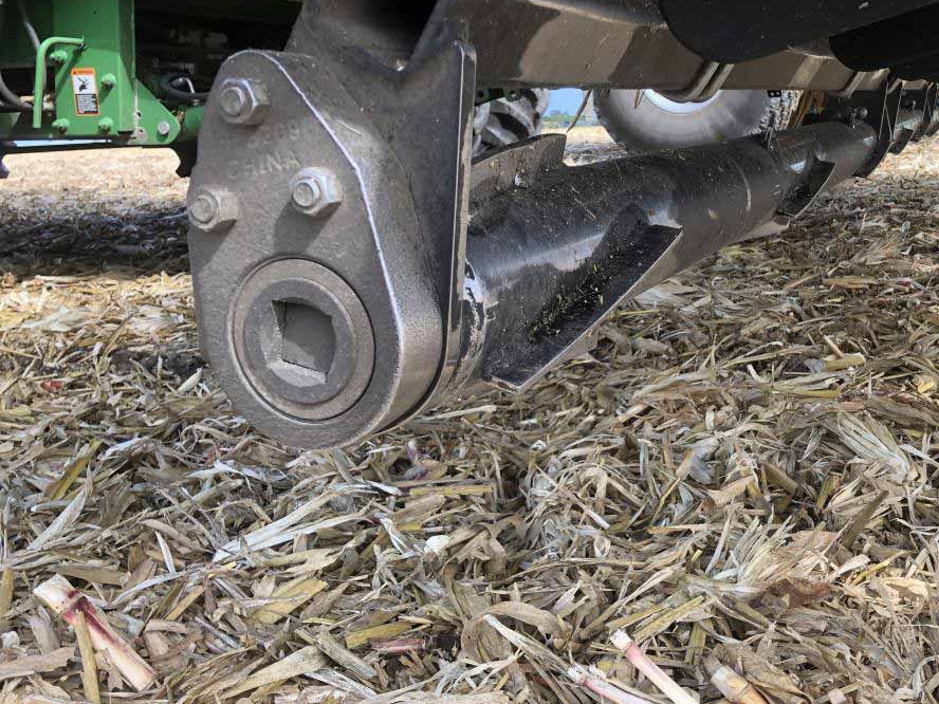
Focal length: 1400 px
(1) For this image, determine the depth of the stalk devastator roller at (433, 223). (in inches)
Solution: 91.2 in.
